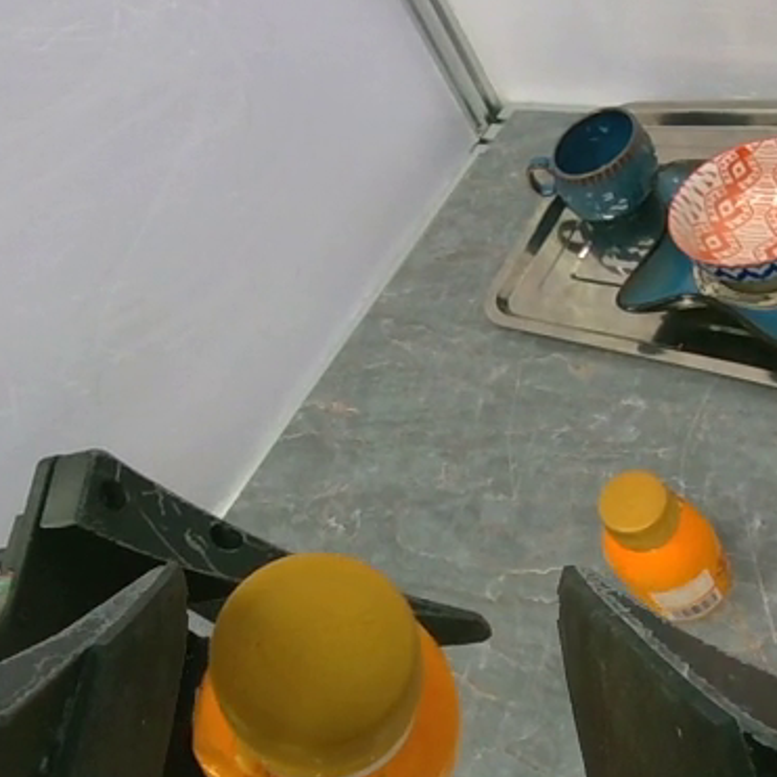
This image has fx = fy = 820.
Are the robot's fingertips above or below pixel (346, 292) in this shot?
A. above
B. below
B
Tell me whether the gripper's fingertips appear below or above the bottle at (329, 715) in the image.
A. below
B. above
B
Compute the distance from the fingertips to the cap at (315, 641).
0.6 inches
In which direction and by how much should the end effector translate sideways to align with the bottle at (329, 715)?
0.3 inches left
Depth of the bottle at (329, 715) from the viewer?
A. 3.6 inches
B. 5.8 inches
B
